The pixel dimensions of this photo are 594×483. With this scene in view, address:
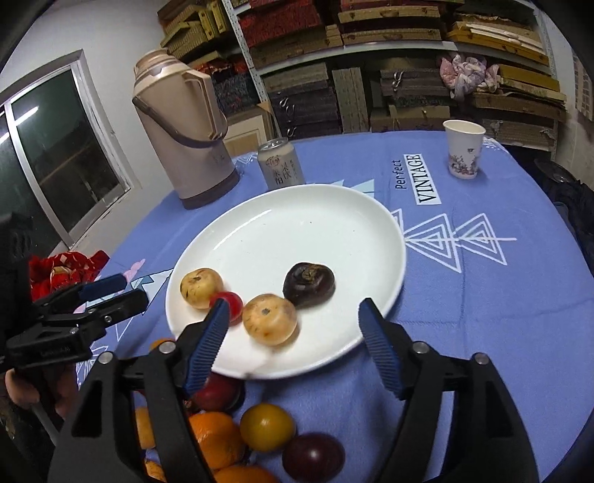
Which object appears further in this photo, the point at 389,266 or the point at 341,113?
the point at 341,113

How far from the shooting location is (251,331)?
0.170 metres

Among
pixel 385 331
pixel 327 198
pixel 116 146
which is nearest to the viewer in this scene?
pixel 385 331

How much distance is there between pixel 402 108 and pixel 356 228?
1128 mm

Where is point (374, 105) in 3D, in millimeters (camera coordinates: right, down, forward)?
(558, -952, 1285)

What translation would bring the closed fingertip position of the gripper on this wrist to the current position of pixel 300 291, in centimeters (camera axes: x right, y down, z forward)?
(0.5, 0.3, 6.3)

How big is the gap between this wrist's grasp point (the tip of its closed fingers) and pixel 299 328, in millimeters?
69

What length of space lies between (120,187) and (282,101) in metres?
1.174

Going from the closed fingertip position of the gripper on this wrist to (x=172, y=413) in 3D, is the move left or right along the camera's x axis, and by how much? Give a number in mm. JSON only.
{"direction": "left", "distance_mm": 35}

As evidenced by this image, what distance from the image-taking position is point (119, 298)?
0.129 metres

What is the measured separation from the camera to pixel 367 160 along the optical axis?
15.82 inches

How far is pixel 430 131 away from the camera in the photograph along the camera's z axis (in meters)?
0.444

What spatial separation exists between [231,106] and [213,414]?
5.401ft

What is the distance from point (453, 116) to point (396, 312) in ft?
4.255

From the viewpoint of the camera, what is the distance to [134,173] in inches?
45.18

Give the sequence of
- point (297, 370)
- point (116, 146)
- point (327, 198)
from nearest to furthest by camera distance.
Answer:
point (297, 370) → point (327, 198) → point (116, 146)

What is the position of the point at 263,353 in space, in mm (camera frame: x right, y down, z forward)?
(-25, 92, 176)

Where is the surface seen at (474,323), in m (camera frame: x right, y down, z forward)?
(0.154, 0.067, 0.140)

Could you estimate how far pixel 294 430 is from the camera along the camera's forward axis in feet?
0.378

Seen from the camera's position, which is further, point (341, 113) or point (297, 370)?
point (341, 113)

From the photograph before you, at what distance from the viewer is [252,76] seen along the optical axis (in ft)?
3.618

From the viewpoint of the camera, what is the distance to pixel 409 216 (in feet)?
0.853

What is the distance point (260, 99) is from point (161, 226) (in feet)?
3.766

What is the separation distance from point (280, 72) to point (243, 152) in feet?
1.878

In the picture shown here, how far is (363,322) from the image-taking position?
108 millimetres

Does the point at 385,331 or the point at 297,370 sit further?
the point at 297,370

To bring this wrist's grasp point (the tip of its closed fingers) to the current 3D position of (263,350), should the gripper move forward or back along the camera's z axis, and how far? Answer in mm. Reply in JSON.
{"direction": "forward", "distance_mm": 50}
